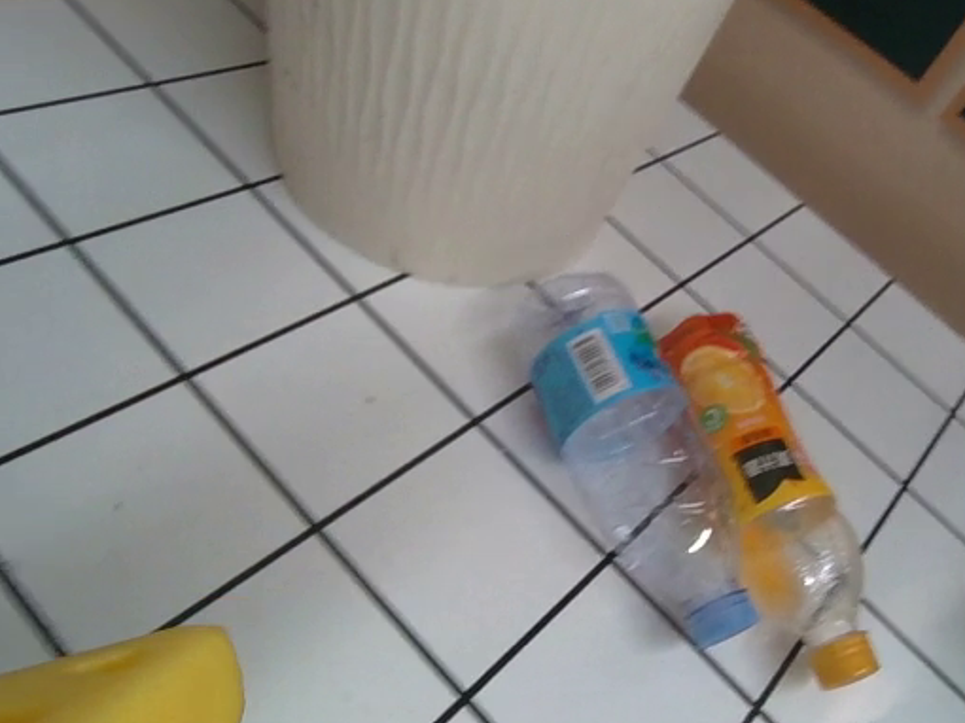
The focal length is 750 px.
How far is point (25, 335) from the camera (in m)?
0.339
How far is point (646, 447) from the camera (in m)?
0.360
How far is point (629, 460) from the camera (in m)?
0.361
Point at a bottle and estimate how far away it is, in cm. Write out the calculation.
Location: (799, 549)
Edges: (715, 316), (842, 683)
Size in the image = √((842 - 715)² + (683 - 316)²) = 388 px
Real size ≈ 19.9 cm
Distance = focal length · real size / size in the image = 750 · 19.9 / 388 = 38.5 cm
